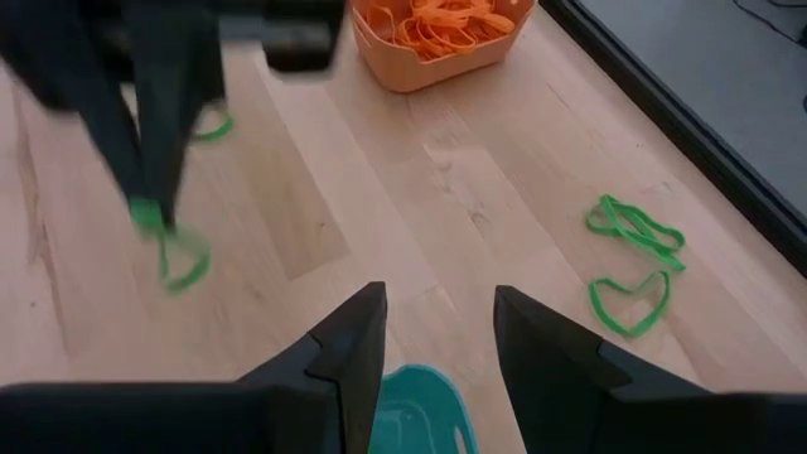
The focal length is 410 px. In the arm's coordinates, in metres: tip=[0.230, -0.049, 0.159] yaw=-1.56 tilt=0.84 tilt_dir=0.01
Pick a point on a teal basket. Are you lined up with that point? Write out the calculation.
Teal basket: pixel (421, 424)
Where the gripper would land if lowered vertically: (427, 365)
Offset right in the picture ≈ -0.001 m
Offset up in the picture ≈ -0.026 m
Picture right, in the arm's axes = (cos(yaw), sin(yaw)) = (cos(-1.56), sin(-1.56)) = (0.011, -1.000)
Picture up, in the arm's axes = (-sin(yaw), cos(yaw)) = (1.000, 0.011)
Move = offset right × picture right + offset up × picture up = -0.001 × (0.011, -1.000) + (-0.026) × (1.000, 0.011) = (-0.026, 0.001) m
New position = tip + move = (0.230, -0.049) + (-0.026, 0.001) = (0.204, -0.048) m
Length of the move = √((-0.026)² + 0.001²) = 0.026 m
Lined up (within 0.02 m)? 0.026 ≥ 0.02, so no
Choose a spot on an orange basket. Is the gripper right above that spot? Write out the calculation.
Orange basket: pixel (405, 75)
Where the gripper would land if lowered vertically: (427, 365)
Offset right in the picture ≈ -0.011 m
Offset up in the picture ≈ 0.236 m
Picture right, in the arm's axes = (cos(yaw), sin(yaw)) = (cos(-1.56), sin(-1.56)) = (0.011, -1.000)
Picture up, in the arm's axes = (-sin(yaw), cos(yaw)) = (1.000, 0.011)
Move = offset right × picture right + offset up × picture up = -0.011 × (0.011, -1.000) + 0.236 × (1.000, 0.011) = (0.236, 0.014) m
New position = tip + move = (0.230, -0.049) + (0.236, 0.014) = (0.466, -0.035) m
Length of the move = √(0.236² + 0.014²) = 0.236 m
Lined up (within 0.02 m)? 0.236 ≥ 0.02, so no
